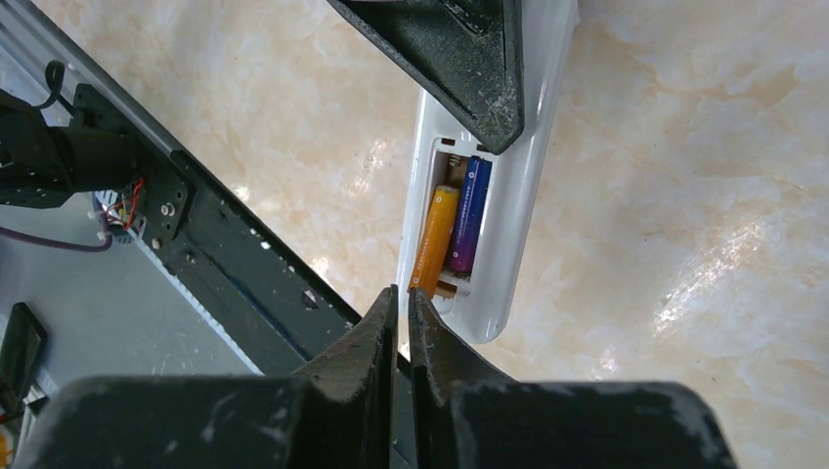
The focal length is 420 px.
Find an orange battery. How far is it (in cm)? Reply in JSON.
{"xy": [436, 238], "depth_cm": 15.2}
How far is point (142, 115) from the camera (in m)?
0.43
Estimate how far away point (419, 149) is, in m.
0.15
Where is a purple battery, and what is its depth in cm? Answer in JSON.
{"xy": [479, 166], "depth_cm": 14.6}
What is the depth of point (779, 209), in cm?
21.4
